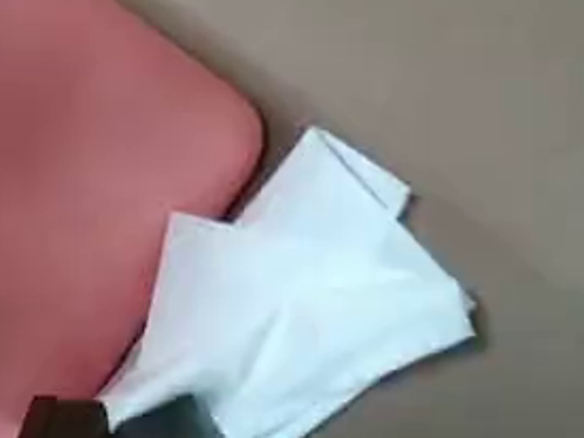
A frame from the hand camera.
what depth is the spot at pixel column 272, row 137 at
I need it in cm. 18.6 centimetres
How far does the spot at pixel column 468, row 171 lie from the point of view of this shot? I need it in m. 0.159 metres
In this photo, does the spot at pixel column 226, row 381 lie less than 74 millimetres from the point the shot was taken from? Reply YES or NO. NO
